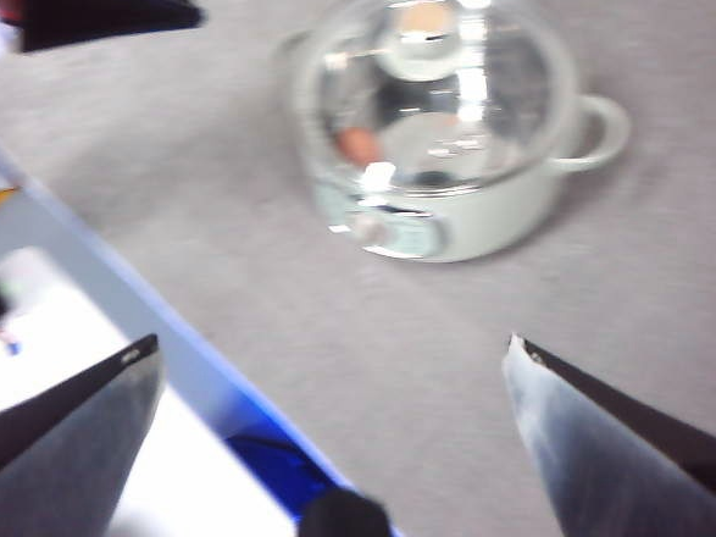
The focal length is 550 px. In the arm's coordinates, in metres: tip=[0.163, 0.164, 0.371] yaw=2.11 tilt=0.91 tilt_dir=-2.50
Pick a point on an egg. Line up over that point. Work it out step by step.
Egg: pixel (359, 144)
Where the gripper would land: (387, 504)
Error right in the image ≈ -0.013 m
Error up in the image ≈ 0.314 m
Image right, in the arm's axes = (cos(yaw), sin(yaw)) = (cos(2.11), sin(2.11)) = (-0.513, 0.858)
Image up, in the arm's axes = (-sin(yaw), cos(yaw)) = (-0.858, -0.513)
Move = error right * image right + error up * image up = -0.013 * (-0.513, 0.858) + 0.314 * (-0.858, -0.513) = (-0.263, -0.172) m
Goal = tip + move = (0.163, 0.164) + (-0.263, -0.172) = (-0.100, -0.008) m
Distance to move = sqrt((-0.263)^2 + (-0.172)^2) = 0.314 m
Lined up before moving (within 0.02 m)? 0.314 >= 0.02, so no
